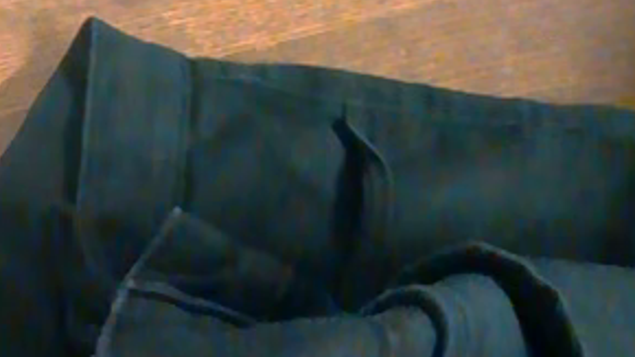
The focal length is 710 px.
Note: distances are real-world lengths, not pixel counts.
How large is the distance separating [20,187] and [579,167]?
0.770 ft

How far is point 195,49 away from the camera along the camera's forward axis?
314 mm

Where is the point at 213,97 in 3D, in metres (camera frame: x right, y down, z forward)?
(-0.044, -0.033, 0.299)

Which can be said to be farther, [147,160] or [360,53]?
[360,53]

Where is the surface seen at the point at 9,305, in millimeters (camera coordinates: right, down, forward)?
(-113, 46, 247)

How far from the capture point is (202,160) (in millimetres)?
289

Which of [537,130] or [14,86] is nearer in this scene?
[14,86]

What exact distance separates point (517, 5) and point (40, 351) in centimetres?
26.8

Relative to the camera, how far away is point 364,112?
1.029 ft

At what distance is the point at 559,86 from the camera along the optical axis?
35.0cm

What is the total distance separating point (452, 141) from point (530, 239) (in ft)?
0.175

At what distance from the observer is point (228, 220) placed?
284 millimetres

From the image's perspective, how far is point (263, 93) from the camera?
1.003 ft

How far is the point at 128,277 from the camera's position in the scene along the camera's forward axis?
10.22 inches

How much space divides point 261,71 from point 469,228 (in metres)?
0.110

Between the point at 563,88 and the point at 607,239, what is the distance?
74mm

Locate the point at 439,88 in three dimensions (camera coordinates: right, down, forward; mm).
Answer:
(51, -38, 327)

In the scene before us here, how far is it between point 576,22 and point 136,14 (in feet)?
0.681

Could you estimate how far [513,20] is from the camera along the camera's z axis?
358 mm

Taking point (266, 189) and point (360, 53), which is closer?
point (266, 189)

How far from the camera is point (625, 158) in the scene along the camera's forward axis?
332 millimetres
